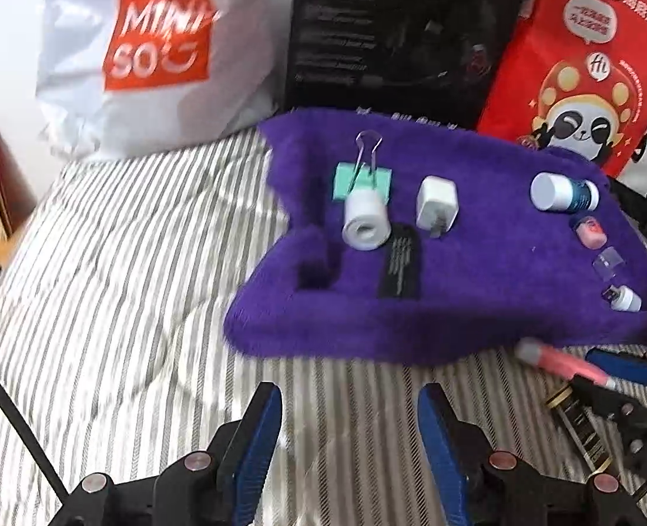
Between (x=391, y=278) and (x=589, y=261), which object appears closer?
(x=391, y=278)

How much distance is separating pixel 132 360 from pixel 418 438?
0.162 m

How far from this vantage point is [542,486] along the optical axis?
0.185 feet

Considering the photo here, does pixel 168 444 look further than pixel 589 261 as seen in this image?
No

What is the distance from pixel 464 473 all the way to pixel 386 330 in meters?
0.112

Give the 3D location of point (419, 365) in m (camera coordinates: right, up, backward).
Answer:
(0.053, -0.057, -0.191)

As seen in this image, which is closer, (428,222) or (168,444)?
(168,444)

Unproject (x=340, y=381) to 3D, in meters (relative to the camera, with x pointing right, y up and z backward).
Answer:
(0.009, -0.062, -0.183)

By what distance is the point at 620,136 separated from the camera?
315 millimetres

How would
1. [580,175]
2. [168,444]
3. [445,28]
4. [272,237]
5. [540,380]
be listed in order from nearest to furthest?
[168,444] → [540,380] → [272,237] → [445,28] → [580,175]

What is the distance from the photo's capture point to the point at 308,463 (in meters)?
0.153

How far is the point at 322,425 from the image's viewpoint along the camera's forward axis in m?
0.166

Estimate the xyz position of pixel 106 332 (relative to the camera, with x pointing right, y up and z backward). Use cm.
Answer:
(-13.2, -3.9, -18.7)

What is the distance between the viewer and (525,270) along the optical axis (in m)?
0.246

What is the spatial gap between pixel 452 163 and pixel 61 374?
13.97 inches

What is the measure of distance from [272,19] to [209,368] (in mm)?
289

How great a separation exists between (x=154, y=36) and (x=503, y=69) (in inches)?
12.49

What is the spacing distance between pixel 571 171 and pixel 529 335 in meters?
0.245

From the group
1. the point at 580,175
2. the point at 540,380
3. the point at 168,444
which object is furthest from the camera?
the point at 580,175

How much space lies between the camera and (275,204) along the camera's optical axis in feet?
0.893

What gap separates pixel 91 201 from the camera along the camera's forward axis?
0.857 feet

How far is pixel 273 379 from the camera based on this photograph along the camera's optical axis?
0.180 meters

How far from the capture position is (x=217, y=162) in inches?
11.99
